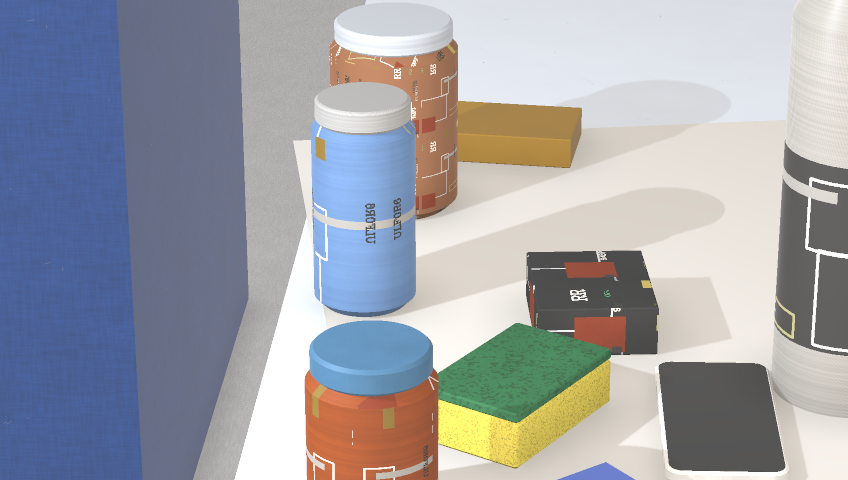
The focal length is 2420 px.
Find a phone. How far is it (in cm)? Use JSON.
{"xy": [719, 422], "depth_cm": 138.9}
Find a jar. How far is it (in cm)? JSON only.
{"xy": [363, 199], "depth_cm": 150.6}
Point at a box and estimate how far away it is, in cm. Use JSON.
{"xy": [518, 134], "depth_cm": 178.6}
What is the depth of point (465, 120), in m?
1.814
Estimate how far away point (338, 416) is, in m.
1.250
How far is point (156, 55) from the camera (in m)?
2.565
